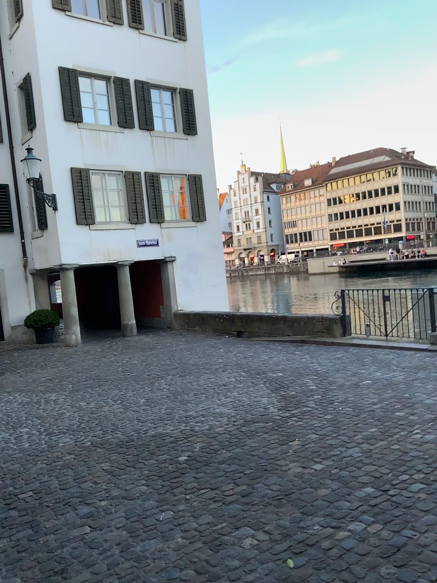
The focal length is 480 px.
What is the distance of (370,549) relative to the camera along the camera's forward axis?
254 centimetres

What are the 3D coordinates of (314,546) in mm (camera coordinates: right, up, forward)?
(520, -1407, 2602)

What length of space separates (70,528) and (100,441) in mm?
1625

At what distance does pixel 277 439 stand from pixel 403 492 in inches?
53.9

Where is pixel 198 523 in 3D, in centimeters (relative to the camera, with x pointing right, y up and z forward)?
(-12, -146, 295)

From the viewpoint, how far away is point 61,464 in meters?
4.18

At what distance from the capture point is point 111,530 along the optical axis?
2.98m

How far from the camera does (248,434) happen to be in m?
4.49

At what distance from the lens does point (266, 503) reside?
10.3 feet

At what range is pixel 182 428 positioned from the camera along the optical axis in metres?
4.85

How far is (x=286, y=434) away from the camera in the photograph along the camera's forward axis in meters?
4.41

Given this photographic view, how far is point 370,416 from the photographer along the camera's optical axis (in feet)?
15.3

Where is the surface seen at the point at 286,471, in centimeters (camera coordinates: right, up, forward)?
(52, -139, 361)

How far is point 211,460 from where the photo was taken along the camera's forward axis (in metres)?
3.96
